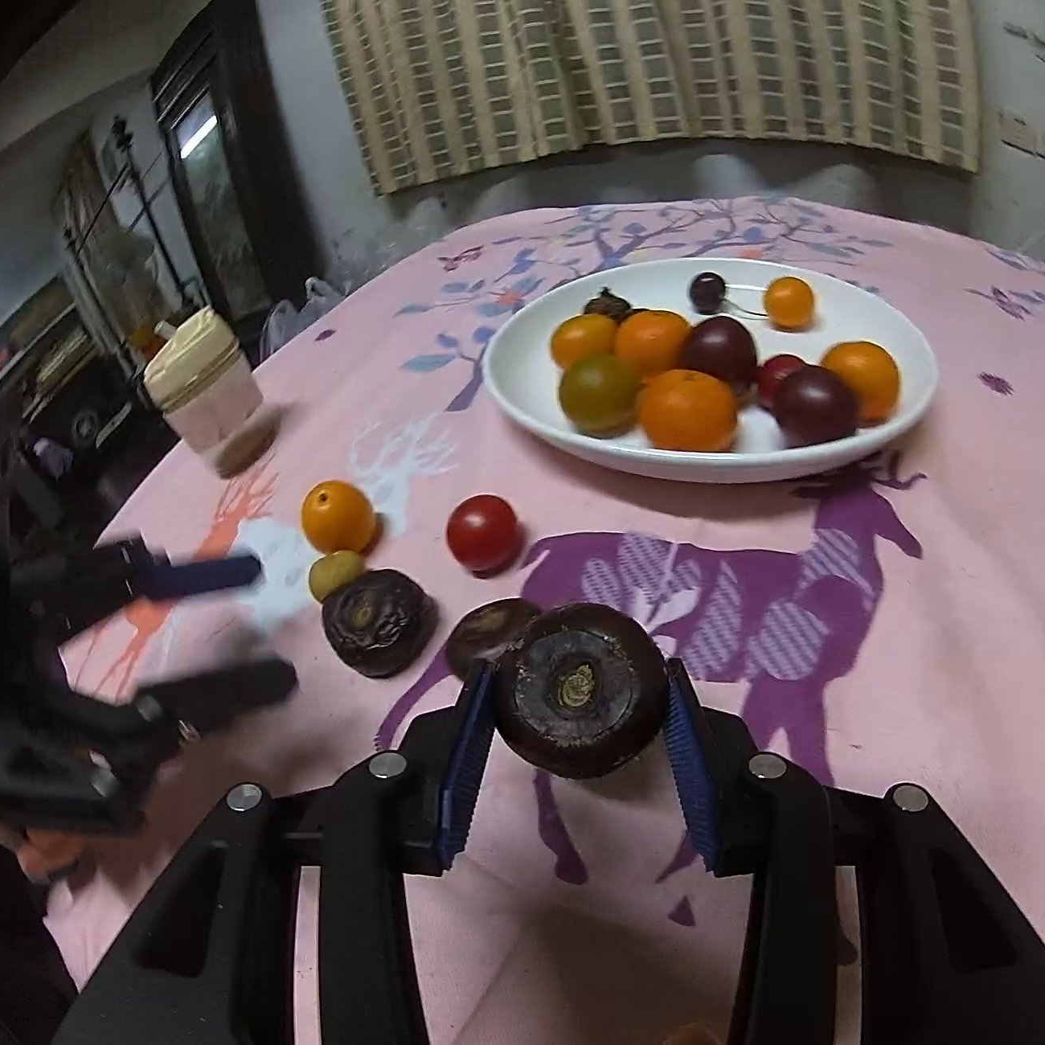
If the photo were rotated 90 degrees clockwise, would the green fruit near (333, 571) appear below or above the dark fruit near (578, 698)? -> Above
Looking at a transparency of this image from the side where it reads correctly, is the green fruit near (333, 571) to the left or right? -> Left
